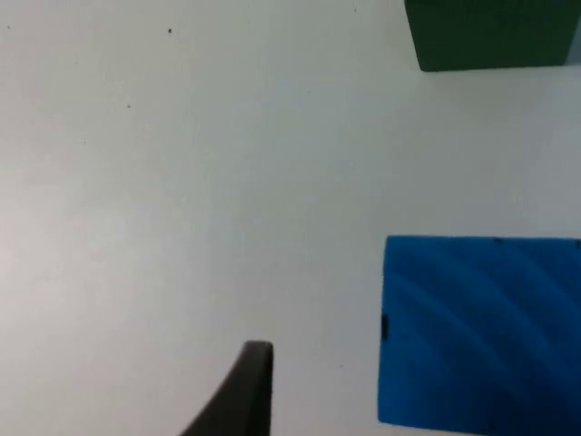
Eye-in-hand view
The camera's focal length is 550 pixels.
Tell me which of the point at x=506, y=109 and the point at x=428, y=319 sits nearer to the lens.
the point at x=428, y=319
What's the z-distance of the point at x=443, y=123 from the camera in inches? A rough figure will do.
~8 inches
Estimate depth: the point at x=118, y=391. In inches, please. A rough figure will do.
~9 inches
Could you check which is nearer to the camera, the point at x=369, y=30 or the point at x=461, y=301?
the point at x=461, y=301
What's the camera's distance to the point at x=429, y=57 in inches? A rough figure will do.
~8 inches
